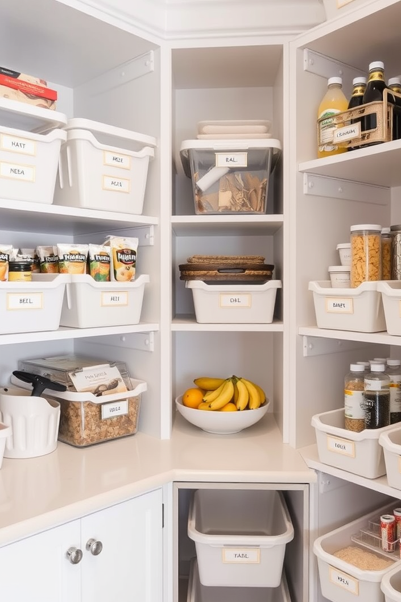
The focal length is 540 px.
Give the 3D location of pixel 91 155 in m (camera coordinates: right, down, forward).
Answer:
(-0.34, -0.45, 1.69)

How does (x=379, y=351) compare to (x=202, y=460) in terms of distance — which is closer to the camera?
(x=202, y=460)

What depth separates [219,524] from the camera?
6.90 ft

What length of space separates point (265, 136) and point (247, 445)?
107cm

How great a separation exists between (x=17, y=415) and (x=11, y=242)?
2.22ft

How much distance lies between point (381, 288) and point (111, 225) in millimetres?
1024

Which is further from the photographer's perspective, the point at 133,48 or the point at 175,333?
the point at 175,333

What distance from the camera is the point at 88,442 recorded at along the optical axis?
1.84m

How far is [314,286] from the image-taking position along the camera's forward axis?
168cm

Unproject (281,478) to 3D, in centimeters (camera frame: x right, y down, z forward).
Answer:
(24, 53, 160)

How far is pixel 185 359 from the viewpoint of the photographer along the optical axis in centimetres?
234

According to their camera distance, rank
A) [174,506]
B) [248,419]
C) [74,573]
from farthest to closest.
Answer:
1. [248,419]
2. [174,506]
3. [74,573]

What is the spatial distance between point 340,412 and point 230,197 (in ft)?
2.70

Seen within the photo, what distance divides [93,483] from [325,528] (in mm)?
754

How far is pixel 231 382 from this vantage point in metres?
2.01

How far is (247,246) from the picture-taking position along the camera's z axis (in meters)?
2.33

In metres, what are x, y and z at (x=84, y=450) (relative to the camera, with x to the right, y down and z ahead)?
(-0.40, 0.51, 1.82)

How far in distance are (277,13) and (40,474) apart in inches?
66.2

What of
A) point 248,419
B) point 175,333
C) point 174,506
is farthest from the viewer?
point 175,333

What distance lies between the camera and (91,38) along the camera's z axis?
1826mm

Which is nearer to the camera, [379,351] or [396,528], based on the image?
[396,528]

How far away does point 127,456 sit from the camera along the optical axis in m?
1.76

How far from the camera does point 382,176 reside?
1862 mm
